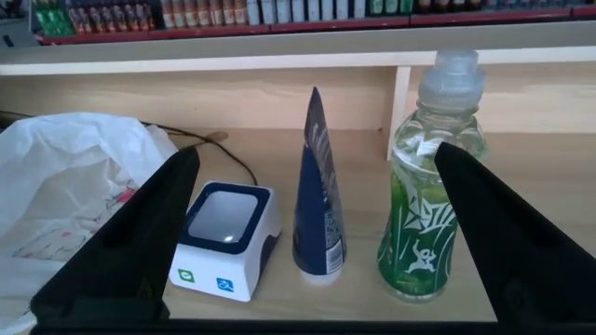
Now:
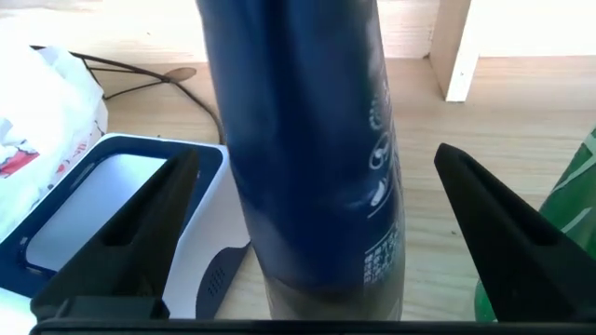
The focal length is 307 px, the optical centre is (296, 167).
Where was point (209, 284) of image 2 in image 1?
[263, 250]
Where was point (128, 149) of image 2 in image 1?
[220, 189]
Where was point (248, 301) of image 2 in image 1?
[279, 262]
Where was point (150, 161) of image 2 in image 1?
[234, 195]
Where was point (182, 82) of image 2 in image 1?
[220, 142]
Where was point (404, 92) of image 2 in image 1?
[362, 154]
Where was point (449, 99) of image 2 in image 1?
[386, 159]
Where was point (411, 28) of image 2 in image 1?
[367, 113]
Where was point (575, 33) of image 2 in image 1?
hidden
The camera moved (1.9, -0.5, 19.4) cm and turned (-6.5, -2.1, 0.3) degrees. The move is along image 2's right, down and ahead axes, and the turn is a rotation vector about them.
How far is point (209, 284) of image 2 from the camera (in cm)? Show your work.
In image 1: (263, 250)
Lens distortion: small
Without the rotation = (263, 250) rotated by (6.5, 2.1, -0.3) degrees = (275, 214)
Shift in y = 214 - 284 = -70 px
Pixels from centre = 214 - 167 = 47 px
Depth = (focal length * move down - pixels from centre * move ahead) / shift = (307 * (-0.5) - 47 * 19.4) / (-70) = (-153.5 - 911.8) / (-70) = -1065.3 / (-70) = 15.2 cm
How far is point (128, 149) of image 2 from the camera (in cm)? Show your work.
In image 1: (220, 189)
Lens distortion: small
Without the rotation = (220, 189) rotated by (6.5, 2.1, -0.3) degrees = (232, 154)
Shift in x = 232 - 128 = 104 px
Pixels from centre = 232 - 296 = -64 px
Depth = (focal length * move right - pixels from centre * move ahead) / shift = (307 * 1.9 - (-64) * 19.4) / 104 = (583.3 - (-1241.6)) / 104 = 1824.9 / 104 = 17.5 cm
